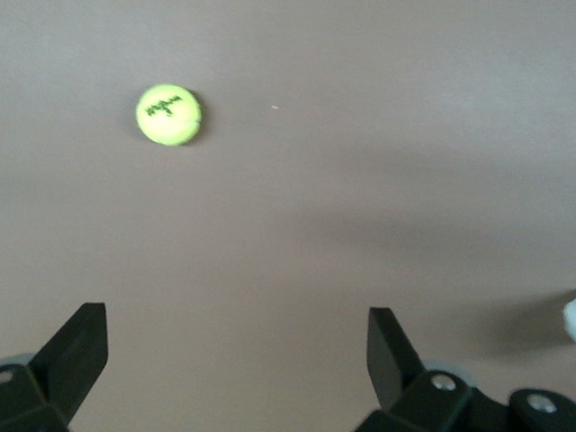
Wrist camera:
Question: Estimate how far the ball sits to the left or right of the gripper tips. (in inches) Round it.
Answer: left: 4 in

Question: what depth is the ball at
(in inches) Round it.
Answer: 19 in

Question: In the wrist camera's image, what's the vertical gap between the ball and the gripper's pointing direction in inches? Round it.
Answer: up: 4 in

